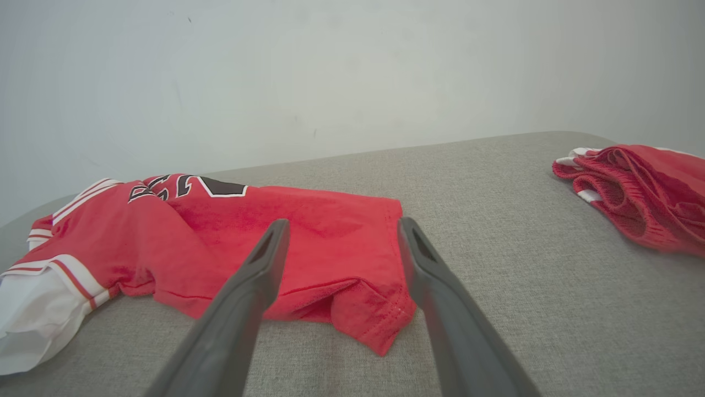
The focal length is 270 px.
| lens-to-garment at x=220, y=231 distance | 238 mm |
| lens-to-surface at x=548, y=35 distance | 477 mm |
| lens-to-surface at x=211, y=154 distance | 625 mm |
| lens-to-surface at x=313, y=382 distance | 157 mm |
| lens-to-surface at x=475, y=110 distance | 552 mm |
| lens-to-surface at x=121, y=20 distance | 490 mm |
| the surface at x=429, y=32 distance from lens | 485 mm |
